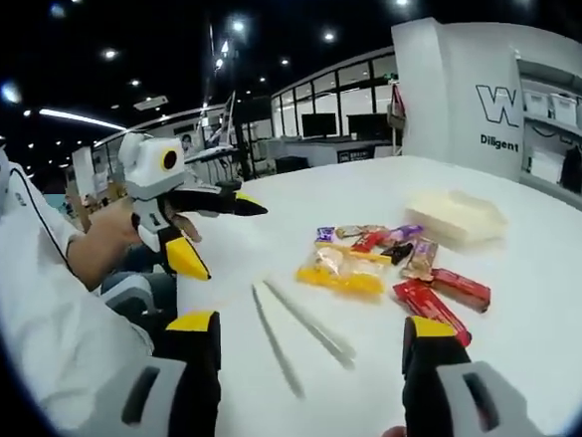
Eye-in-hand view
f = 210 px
Prompt: Tell me the distance from the viewpoint to the spot at pixel [395, 92]. Round it.
Response: It's roughly 207 centimeters from the lens.

Prompt: Can you measure the spot at pixel [286, 309] to the spot at pixel [437, 211]? Round it.
Response: About 33 centimeters.

Prompt: What's the camera's distance to the spot at pixel [145, 198]? Round it.
Response: I'd estimate 19 centimeters.

Prompt: From this vantage point, how far off is the spot at pixel [281, 362]? Round it.
Response: About 14 centimeters.

Prompt: What's the depth to the spot at pixel [437, 211]? Round it.
Response: Depth: 33 centimeters.

Prompt: The spot at pixel [145, 198] to the spot at pixel [270, 187], how far? Round it.
Response: I get 44 centimeters.

Prompt: Could you tell me how far apart the spot at pixel [281, 362] and the spot at pixel [424, 146] really are? Round it.
Response: That's roughly 277 centimeters.

